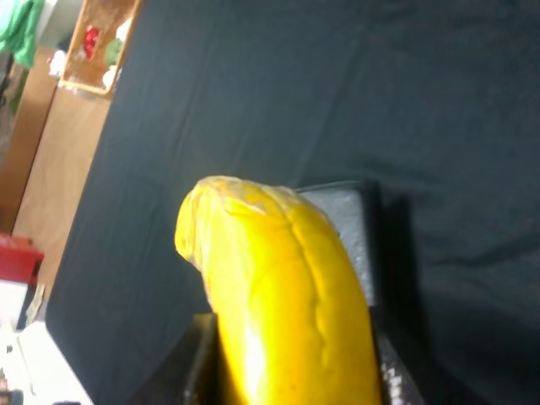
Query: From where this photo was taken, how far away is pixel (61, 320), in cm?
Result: I'd estimate 67.5 cm.
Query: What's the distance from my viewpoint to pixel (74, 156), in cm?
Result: Its depth is about 290.1 cm.
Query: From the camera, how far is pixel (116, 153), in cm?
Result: Pixel (116, 153) sits about 66.5 cm away.
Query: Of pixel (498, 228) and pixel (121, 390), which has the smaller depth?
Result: Pixel (498, 228), I think.
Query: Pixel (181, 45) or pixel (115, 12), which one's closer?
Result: Pixel (181, 45).
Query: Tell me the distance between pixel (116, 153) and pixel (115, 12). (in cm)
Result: I'd say 97.5 cm.
